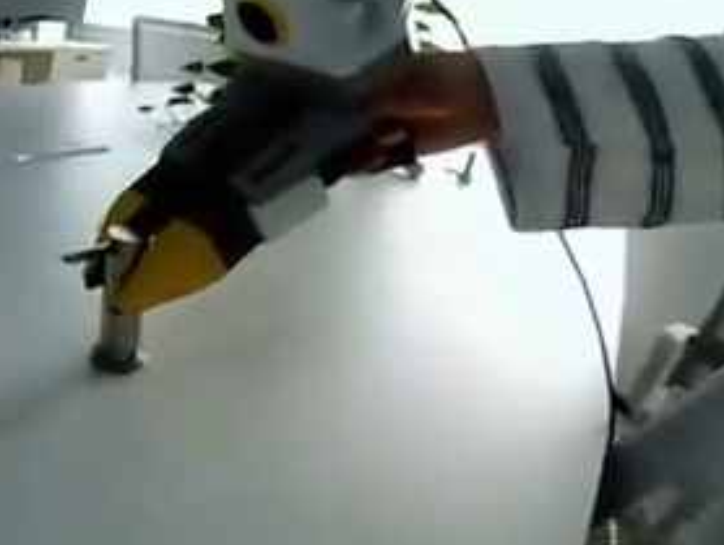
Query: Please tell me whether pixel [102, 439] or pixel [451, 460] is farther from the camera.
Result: pixel [451, 460]
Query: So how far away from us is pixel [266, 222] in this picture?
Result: 0.224 m
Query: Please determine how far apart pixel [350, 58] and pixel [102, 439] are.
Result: 0.183 m
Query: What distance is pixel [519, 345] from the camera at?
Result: 0.418 m
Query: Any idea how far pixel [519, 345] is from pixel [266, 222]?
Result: 0.263 m
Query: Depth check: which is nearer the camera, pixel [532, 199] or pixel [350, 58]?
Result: pixel [350, 58]
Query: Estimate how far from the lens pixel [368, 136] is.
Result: 0.241 m
